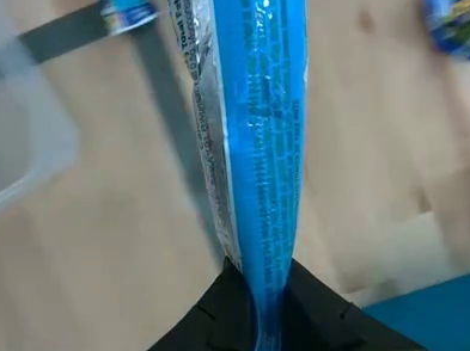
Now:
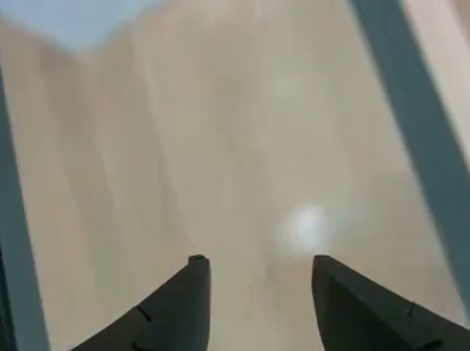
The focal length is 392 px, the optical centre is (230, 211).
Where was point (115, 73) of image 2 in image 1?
[16, 237]
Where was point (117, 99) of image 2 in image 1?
[22, 258]
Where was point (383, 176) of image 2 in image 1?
hidden
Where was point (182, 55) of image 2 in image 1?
[71, 228]
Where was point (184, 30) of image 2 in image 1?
[70, 209]
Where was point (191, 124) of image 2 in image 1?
[87, 280]
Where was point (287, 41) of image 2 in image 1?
[150, 225]
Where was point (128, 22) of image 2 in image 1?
[19, 196]
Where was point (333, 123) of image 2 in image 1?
[185, 284]
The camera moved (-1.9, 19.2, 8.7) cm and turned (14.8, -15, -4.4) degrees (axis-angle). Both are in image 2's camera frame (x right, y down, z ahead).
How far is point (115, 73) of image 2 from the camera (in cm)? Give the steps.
In image 1: (16, 237)
Lens distortion: small
Corrected for the turn = (16, 237) rotated by (-14.8, 15, 4.4) degrees = (124, 323)
Parallax in y = 323 - 73 = 250 px
Pixels from centre = 323 - 211 = 112 px
Depth = (focal length × move down - pixels from centre × move ahead) / parallax = (392 × 19.2 - 112 × 8.7) / 250 = (7526.4 - 974.4) / 250 = 6552 / 250 = 26.2 cm
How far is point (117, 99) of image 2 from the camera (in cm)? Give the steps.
In image 1: (22, 258)
Lens distortion: small
Corrected for the turn = (22, 258) rotated by (-14.8, 15, 4.4) degrees = (126, 344)
Parallax in y = 344 - 99 = 245 px
Pixels from centre = 344 - 211 = 133 px
Depth = (focal length × move down - pixels from centre × move ahead) / parallax = (392 × 19.2 - 133 × 8.7) / 245 = (7526.4 - 1157.1) / 245 = 6369.3 / 245 = 26.0 cm
